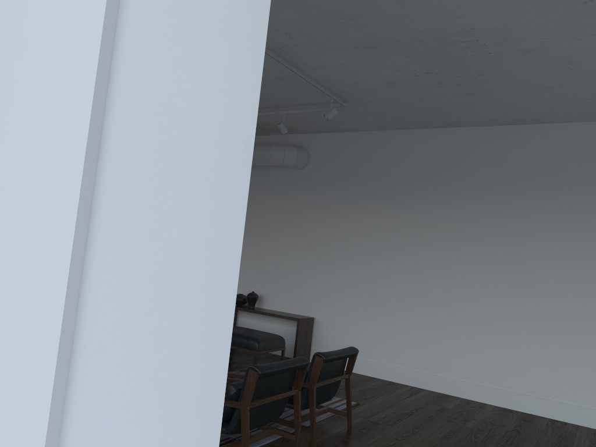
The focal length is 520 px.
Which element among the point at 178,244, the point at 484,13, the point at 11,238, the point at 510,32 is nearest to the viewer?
the point at 178,244

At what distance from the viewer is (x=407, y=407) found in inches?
210

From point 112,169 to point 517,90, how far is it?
4974 millimetres

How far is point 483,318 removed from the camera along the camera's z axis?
597 centimetres

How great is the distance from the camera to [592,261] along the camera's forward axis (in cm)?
547

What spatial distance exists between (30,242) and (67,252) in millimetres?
168

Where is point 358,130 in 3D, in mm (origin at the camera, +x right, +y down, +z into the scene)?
(829, -1273, 7033)

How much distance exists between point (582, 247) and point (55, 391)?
5903 millimetres

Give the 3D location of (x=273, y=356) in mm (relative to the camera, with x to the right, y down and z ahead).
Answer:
(-338, 1863, 7229)

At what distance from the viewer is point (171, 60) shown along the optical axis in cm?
82

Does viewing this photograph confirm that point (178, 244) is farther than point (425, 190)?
No

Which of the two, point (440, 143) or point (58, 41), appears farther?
point (440, 143)

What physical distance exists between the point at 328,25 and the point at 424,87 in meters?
1.51

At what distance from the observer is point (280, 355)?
289 inches

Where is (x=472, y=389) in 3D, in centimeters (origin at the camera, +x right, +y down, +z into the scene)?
(201, 190, 593)

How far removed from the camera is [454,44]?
411 cm

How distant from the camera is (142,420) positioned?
2.67 feet

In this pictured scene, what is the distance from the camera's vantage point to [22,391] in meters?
1.32

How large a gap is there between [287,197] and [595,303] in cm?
412

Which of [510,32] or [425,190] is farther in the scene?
[425,190]

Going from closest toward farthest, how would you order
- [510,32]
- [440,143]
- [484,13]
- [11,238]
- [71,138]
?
[71,138] < [11,238] < [484,13] < [510,32] < [440,143]

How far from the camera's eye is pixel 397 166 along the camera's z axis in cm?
675

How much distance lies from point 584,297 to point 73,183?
5573 mm
